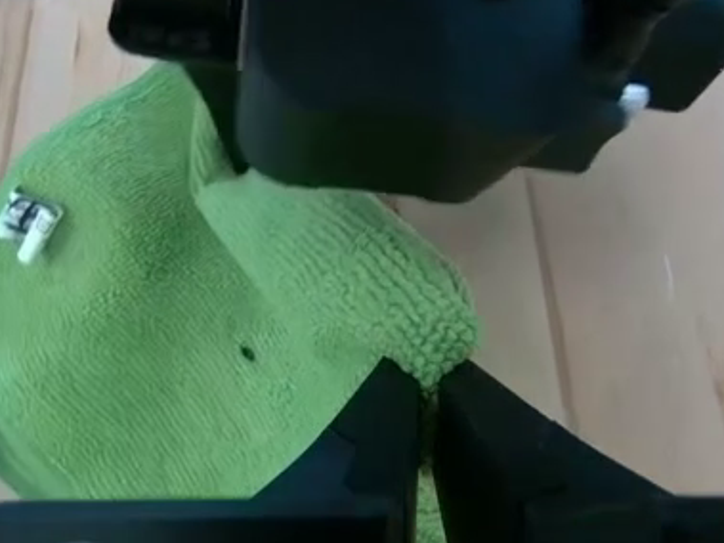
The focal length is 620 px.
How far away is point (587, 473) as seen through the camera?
6.2cm

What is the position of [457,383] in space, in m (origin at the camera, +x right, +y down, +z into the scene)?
(0.014, 0.016, 0.089)

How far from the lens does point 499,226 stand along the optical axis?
20.5cm

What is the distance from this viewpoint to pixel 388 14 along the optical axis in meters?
0.082

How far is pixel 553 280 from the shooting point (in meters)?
0.196

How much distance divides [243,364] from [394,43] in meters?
0.123

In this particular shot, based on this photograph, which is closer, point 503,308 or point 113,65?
point 503,308

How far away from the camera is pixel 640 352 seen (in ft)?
0.607

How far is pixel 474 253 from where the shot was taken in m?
0.204

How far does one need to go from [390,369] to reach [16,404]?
14.5 cm

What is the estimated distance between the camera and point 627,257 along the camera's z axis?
0.194 meters

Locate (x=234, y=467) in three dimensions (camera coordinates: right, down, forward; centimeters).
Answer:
(-3.7, 5.6, 17.7)

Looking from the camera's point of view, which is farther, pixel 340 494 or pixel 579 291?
pixel 579 291

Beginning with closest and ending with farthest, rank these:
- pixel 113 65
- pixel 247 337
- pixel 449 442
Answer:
pixel 449 442 → pixel 247 337 → pixel 113 65

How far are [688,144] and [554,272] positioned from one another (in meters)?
0.063

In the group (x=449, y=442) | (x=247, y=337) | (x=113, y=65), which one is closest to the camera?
(x=449, y=442)

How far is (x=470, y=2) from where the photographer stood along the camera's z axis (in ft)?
0.275

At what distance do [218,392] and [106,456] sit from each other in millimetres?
39

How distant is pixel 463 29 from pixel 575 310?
12.9 centimetres

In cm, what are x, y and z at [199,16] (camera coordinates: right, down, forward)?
(-3.5, -5.6, 13.4)

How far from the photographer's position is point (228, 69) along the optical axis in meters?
0.150

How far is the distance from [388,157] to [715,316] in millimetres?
143
